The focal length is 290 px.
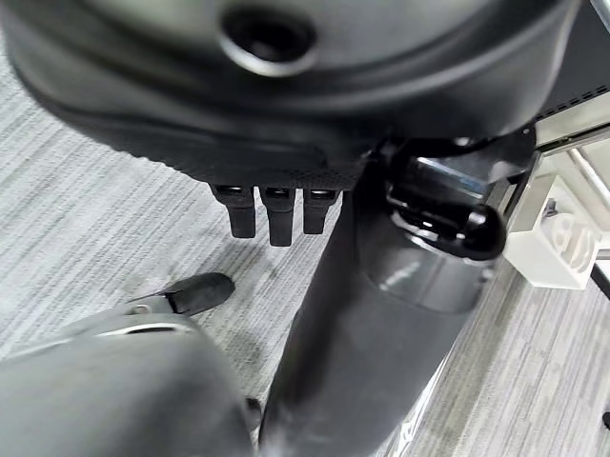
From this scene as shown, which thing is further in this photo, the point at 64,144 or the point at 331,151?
the point at 64,144

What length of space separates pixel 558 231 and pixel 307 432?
970 millimetres

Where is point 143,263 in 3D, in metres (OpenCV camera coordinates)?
(-0.338, 0.046, 0.557)

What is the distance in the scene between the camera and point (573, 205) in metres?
0.83

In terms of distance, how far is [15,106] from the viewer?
50.6cm

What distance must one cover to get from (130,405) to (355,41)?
136 mm

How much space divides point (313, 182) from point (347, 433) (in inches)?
2.89

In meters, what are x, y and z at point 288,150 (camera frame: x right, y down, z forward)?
(-0.007, -0.019, 0.062)

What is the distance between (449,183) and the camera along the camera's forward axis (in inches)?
2.46

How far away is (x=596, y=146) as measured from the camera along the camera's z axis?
2.169ft

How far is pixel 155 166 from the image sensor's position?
571 millimetres

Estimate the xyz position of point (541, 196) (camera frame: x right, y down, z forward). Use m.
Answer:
(0.601, -0.116, 0.778)

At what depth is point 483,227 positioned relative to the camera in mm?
65

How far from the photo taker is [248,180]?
0.09 metres

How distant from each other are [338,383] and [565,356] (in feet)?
4.03

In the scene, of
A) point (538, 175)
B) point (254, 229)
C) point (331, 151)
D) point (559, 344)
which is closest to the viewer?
point (331, 151)

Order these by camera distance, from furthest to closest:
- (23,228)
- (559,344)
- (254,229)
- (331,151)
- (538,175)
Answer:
(559,344), (538,175), (23,228), (254,229), (331,151)

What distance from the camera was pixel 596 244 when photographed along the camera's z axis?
2.766 feet

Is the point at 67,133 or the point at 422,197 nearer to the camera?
the point at 422,197

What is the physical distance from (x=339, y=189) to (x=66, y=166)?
0.65 metres

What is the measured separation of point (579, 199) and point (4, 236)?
132.7 cm

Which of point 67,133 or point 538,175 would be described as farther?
point 538,175

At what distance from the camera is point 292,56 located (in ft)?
0.15
